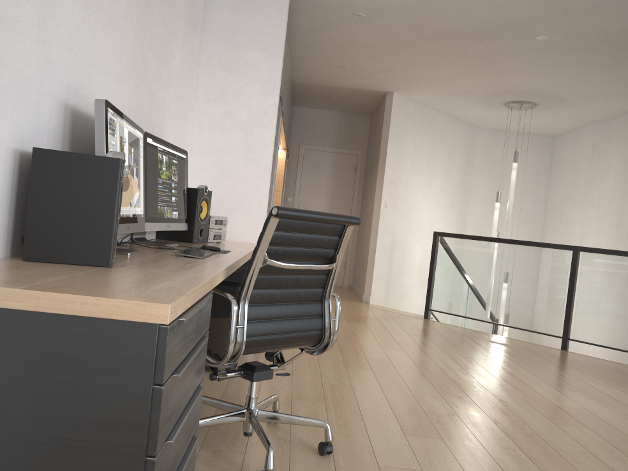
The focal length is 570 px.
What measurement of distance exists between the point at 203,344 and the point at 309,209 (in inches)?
283

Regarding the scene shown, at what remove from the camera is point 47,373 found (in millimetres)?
1160

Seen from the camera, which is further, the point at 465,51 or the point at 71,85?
the point at 465,51

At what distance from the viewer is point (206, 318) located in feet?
5.59

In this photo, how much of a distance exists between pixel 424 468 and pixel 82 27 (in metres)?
2.14

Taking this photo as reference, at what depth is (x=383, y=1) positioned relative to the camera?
4.36 meters

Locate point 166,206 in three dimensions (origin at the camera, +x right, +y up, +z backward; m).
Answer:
(-0.76, 0.15, -2.92)

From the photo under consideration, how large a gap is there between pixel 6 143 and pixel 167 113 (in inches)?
72.5

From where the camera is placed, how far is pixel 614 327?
201 inches

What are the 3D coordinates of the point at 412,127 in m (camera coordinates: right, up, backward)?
(1.31, 1.44, -7.53)

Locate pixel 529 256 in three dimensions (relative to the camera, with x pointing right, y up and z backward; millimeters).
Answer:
(2166, -209, -5675)

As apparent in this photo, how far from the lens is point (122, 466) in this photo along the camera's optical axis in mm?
1169

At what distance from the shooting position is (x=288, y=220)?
204 centimetres

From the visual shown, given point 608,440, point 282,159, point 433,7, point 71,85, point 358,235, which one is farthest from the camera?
point 358,235

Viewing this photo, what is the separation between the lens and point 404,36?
508 centimetres

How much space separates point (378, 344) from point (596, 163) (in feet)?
15.2

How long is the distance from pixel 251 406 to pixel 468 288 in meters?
4.28

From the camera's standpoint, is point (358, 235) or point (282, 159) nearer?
point (282, 159)

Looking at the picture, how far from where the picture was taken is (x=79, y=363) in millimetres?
1161

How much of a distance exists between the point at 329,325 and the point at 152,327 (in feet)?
4.12

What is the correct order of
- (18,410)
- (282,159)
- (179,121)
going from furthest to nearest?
(282,159)
(179,121)
(18,410)

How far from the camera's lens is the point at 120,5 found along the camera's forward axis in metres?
2.40

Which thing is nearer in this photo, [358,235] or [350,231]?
[350,231]
